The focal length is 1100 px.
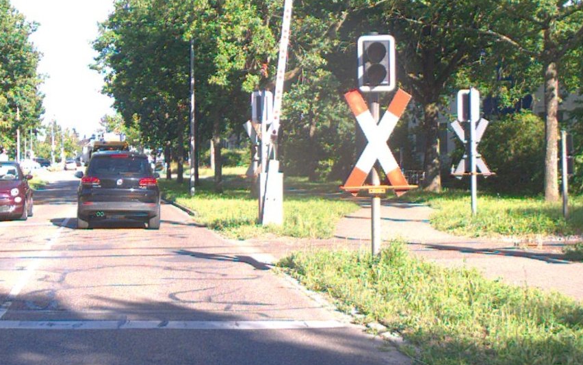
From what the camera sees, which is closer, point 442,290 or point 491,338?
point 491,338

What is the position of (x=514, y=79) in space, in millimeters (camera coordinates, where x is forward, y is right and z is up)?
(46075, 8972, 3997)

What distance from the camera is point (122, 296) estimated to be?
12.0m

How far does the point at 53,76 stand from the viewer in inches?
2456

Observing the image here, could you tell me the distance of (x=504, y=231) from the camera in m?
21.8

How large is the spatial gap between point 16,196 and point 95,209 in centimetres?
559

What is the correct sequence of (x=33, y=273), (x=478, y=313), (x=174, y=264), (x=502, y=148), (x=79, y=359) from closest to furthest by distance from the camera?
(x=79, y=359) < (x=478, y=313) < (x=33, y=273) < (x=174, y=264) < (x=502, y=148)

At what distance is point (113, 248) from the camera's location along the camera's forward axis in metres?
18.6

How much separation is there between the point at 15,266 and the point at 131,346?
7.18 m

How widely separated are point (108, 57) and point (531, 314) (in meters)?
40.1

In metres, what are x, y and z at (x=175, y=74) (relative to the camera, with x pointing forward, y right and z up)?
(47.29, -5.00, 4.42)

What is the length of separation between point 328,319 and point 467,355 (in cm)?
250

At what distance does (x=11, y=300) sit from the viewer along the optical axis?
38.5 feet

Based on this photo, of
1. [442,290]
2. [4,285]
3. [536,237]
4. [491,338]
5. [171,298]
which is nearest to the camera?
[491,338]

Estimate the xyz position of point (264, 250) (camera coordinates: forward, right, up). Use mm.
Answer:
(18074, -442, -1054)

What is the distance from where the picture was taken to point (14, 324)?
9893mm

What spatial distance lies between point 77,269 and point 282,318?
547 centimetres

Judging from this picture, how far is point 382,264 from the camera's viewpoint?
12.9 meters

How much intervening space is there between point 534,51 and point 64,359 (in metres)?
32.4

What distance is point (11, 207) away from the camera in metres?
27.7

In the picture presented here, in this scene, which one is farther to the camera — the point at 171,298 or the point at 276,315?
the point at 171,298

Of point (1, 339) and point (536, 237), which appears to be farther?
point (536, 237)

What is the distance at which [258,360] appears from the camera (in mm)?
8361
